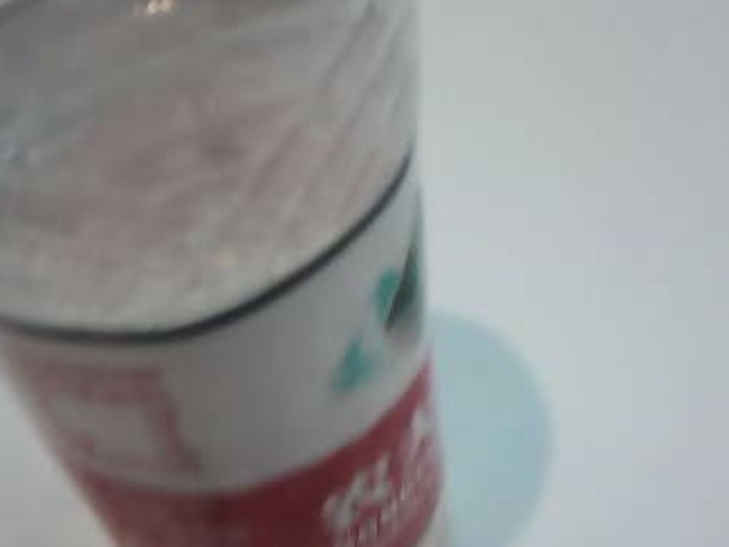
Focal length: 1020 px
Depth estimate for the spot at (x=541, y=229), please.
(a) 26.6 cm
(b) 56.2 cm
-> a
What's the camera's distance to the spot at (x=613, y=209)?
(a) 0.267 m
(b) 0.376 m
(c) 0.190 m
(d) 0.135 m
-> a
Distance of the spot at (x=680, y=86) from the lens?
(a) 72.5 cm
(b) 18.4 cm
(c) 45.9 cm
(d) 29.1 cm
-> d
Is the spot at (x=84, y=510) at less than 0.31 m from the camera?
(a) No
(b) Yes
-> b
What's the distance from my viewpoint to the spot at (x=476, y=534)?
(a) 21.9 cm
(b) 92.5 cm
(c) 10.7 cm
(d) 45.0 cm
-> a
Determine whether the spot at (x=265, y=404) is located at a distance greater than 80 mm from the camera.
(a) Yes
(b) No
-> a
